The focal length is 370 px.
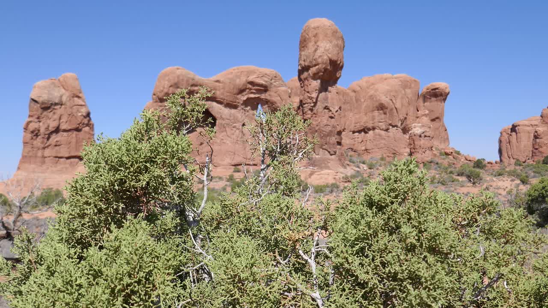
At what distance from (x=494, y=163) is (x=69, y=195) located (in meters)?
57.7

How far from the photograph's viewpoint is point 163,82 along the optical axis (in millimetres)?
36969

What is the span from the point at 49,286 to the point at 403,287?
604 cm

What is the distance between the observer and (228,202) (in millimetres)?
9805

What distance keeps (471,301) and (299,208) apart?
4.33 metres

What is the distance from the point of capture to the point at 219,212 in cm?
997

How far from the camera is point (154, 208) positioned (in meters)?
9.27

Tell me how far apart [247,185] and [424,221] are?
5.99 metres

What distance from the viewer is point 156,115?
393 inches

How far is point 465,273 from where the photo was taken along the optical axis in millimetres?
7480

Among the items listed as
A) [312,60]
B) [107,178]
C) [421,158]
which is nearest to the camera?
[107,178]

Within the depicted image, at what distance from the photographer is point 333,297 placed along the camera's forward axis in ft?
22.0

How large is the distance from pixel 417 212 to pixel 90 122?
135 ft

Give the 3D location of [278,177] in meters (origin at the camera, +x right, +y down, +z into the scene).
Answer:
(0.15, 0.71, 11.27)

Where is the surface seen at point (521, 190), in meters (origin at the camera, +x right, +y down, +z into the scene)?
(20.68, 3.02, 30.86)

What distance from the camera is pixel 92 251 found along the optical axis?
707cm

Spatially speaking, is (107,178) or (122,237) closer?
(122,237)

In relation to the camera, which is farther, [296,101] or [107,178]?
[296,101]

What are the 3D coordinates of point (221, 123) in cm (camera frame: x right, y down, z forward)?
(-552, -320, 3859)

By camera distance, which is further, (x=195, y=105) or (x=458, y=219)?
(x=195, y=105)

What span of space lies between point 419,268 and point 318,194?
24.2 meters

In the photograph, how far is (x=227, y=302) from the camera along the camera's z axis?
7199mm

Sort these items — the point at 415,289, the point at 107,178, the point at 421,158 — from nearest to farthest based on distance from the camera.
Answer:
the point at 415,289, the point at 107,178, the point at 421,158
